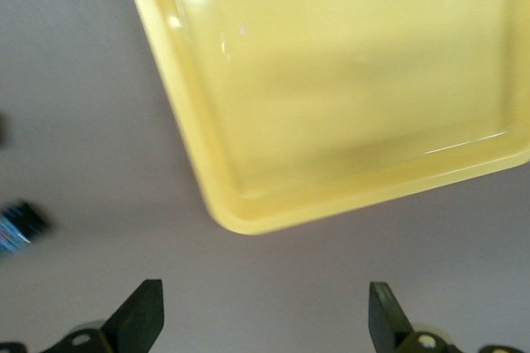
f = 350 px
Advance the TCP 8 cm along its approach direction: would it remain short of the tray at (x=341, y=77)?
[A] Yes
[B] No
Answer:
A
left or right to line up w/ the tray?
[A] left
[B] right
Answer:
B
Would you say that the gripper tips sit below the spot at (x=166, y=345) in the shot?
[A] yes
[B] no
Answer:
B
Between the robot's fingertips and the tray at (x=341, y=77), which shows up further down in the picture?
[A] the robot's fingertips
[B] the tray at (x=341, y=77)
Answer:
A
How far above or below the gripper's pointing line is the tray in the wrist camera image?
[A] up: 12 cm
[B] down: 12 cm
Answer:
A
